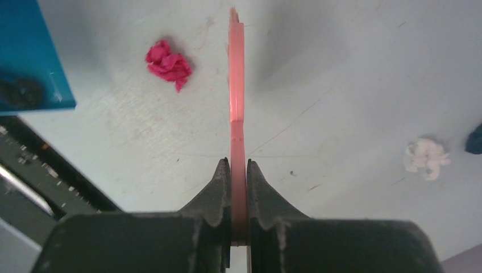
In reality, the white scrap at <426, 154> is 58 mm wide.
The range from the camera to the white scrap at <426, 154> is 368 mm.
